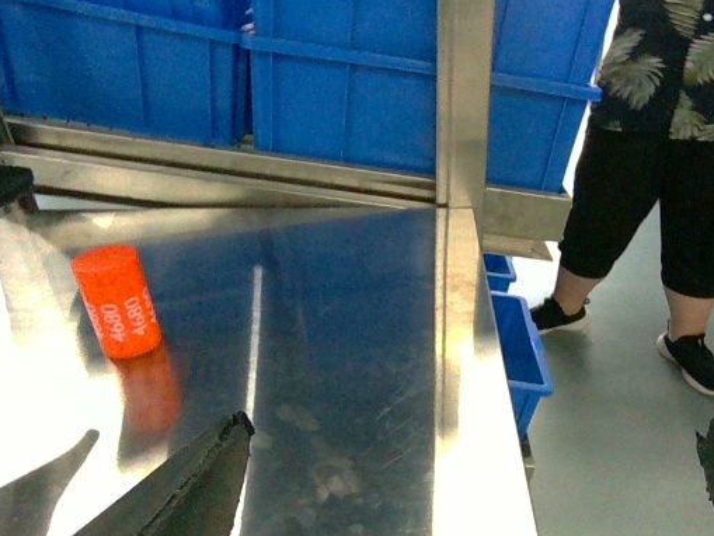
Length of the capacitor near (x=119, y=302)? Roughly is fine.
=> 4in
The capacitor near (x=119, y=302) to the person near (x=679, y=121), how far? Roughly is fine.
=> 52in
Need the farther of the capacitor near (x=119, y=302) and the person near (x=679, y=121) from the camera.
=> The person
